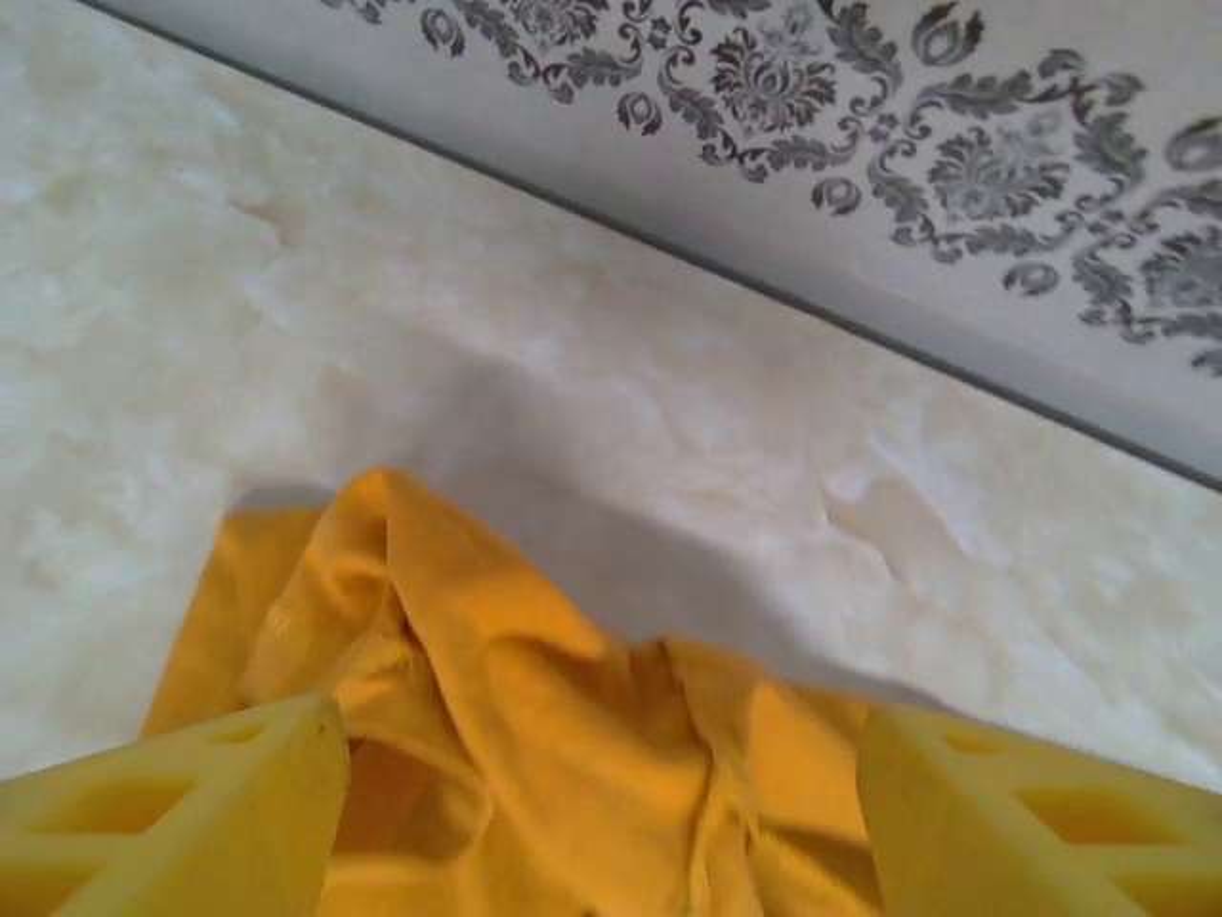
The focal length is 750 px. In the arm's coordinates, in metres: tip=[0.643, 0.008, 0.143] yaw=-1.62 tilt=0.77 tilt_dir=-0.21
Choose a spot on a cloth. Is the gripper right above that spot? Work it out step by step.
Cloth: at (558, 768)
Going straight down, the gripper lands at: (552, 720)
Gap right in the image ≈ 0.001 m
Gap up in the image ≈ -0.010 m
Image right, in the arm's axes = (cos(yaw), sin(yaw)) = (cos(-1.62), sin(-1.62)) = (-0.049, -0.999)
Image up, in the arm's axes = (-sin(yaw), cos(yaw)) = (0.999, -0.049)
Move = gap right * image right + gap up * image up = 0.001 * (-0.049, -0.999) + (-0.010) * (0.999, -0.049) = (-0.010, -0.001) m
New position = tip + move = (0.643, 0.008) + (-0.010, -0.001) = (0.633, 0.007) m
Distance to move = sqrt((-0.010)^2 + (-0.001)^2) = 0.010 m
Lined up (within 0.02 m)? 0.010 < 0.02, so yes
